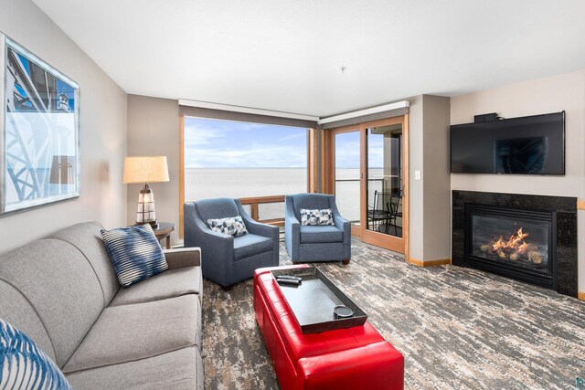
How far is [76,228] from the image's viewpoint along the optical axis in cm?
190

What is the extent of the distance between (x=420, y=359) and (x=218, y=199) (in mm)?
2797

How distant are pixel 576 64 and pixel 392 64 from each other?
5.79 feet

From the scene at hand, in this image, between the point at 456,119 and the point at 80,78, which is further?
the point at 456,119

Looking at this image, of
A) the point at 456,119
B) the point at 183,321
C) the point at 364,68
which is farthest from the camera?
the point at 456,119

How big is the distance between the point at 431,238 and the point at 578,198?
1501 millimetres

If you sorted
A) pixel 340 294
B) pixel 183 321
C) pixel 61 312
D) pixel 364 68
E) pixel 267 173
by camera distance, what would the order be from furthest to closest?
pixel 267 173, pixel 364 68, pixel 340 294, pixel 183 321, pixel 61 312

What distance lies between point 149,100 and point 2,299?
3.34 meters

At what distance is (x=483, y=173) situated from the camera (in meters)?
3.57

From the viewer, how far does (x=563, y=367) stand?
181 centimetres

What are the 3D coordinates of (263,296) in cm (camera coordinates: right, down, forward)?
(-21, 72, 201)

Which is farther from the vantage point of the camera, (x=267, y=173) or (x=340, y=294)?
(x=267, y=173)

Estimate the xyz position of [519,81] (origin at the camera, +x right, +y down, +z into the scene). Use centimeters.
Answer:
(261, -130, 325)

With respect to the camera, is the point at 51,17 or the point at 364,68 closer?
the point at 51,17

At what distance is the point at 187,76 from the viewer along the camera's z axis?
3.01 m

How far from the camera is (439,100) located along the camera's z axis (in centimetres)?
380

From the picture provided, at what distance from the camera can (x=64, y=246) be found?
5.17ft

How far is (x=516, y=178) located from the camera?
11.0 feet

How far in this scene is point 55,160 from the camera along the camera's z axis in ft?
6.16

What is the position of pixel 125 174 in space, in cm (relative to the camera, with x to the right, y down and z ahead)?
(-177, -21, 300)

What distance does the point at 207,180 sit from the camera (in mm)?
4523

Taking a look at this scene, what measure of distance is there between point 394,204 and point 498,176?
4.44ft

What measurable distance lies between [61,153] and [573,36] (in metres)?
3.86
